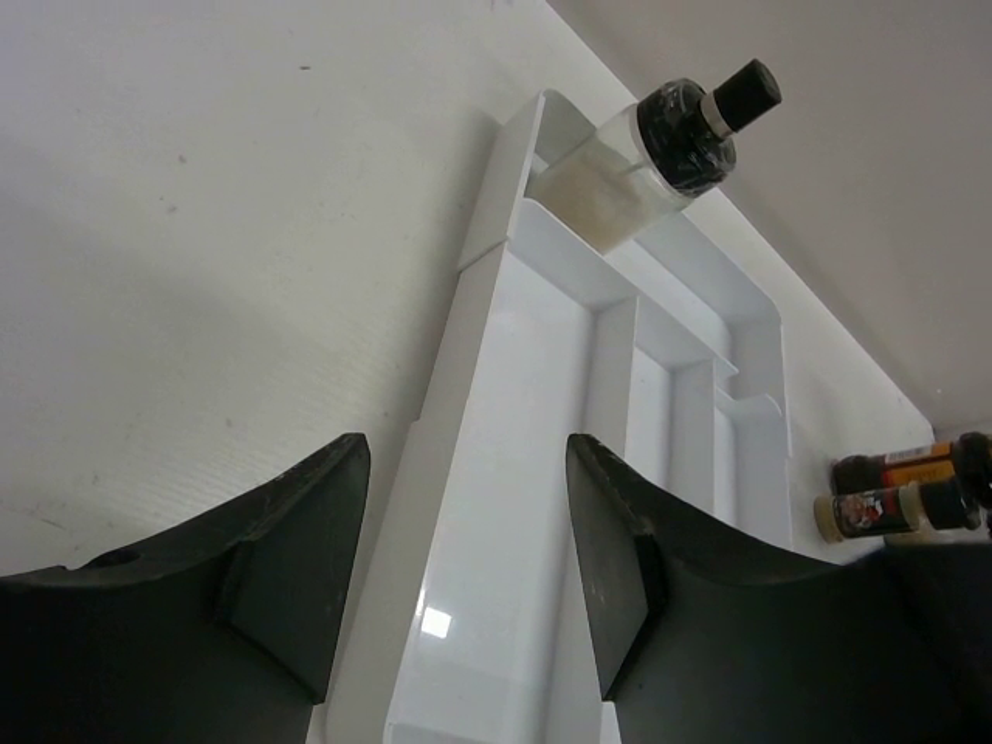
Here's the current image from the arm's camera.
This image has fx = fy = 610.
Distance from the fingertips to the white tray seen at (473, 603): 0.138 metres.
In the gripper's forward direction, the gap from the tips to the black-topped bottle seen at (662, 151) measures 0.198 metres.
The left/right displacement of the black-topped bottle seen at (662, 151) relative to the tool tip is 0.094 metres to the right.
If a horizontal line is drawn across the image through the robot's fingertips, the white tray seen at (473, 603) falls below it.
